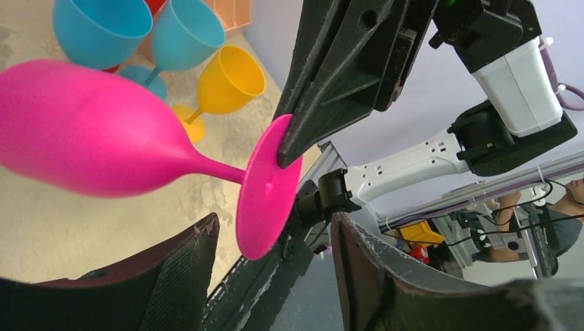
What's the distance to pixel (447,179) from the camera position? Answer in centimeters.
The distance from the camera to pixel (447,179) is 77.7 centimeters.
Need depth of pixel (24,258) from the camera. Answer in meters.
Along the camera's viewing axis, pixel (24,258) is 0.300 meters out.
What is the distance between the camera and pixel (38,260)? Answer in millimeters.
Relative to the camera, pixel (38,260) sits at a depth of 308 millimeters.
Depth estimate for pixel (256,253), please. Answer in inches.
The depth of pixel (256,253) is 5.6 inches.
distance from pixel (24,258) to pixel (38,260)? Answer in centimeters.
In the real scene, pixel (24,258) and pixel (38,260) are separated by 1.2 centimeters, point to point.
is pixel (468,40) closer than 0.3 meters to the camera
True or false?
True.
